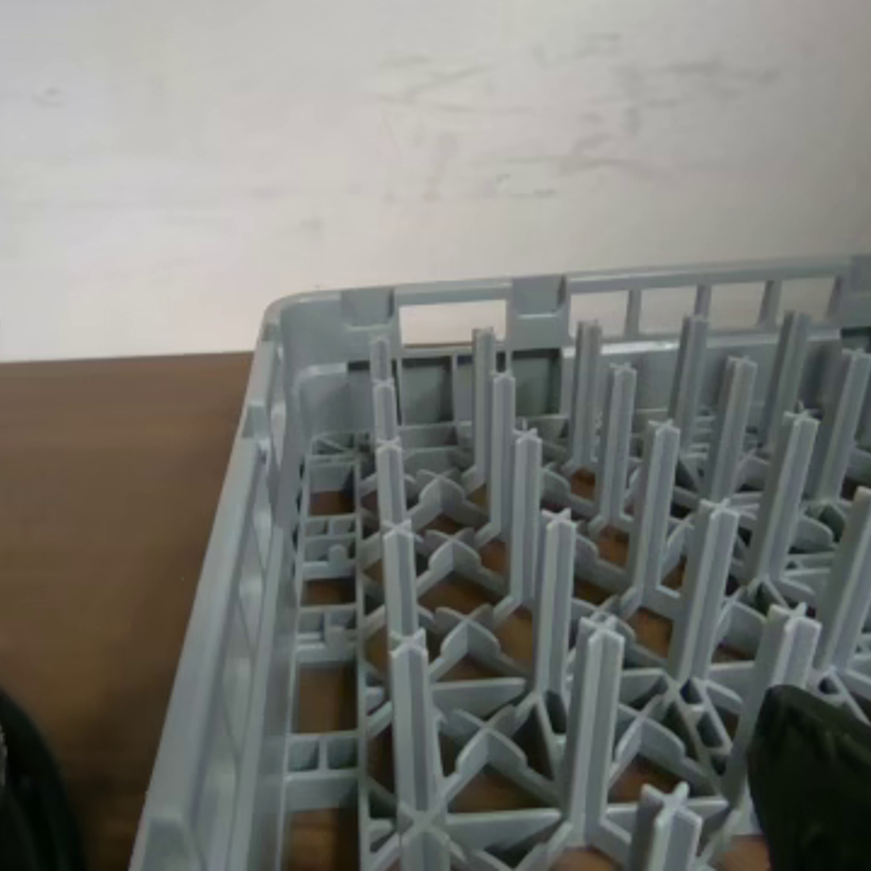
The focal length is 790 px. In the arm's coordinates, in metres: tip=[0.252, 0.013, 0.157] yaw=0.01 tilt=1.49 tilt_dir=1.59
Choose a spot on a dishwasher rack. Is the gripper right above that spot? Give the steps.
Dishwasher rack: at (695, 603)
Going straight down, the gripper lands: below the picture
Gap right in the picture ≈ 0.105 m
Gap up in the picture ≈ 0.148 m
Picture right, in the arm's axes = (cos(yaw), sin(yaw)) = (cos(0.01), sin(0.01)) = (1.000, 0.010)
Picture up, in the arm's axes = (-sin(yaw), cos(yaw)) = (-0.010, 1.000)
Move = gap right × picture right + gap up × picture up = 0.105 × (1.000, 0.010) + 0.148 × (-0.010, 1.000) = (0.104, 0.149) m
Goal = tip + move = (0.252, 0.013) + (0.104, 0.149) = (0.356, 0.162) m
Length of the move = √(0.104² + 0.149²) = 0.182 m
Lined up (within 0.02 m)? 0.182 ≥ 0.02, so no
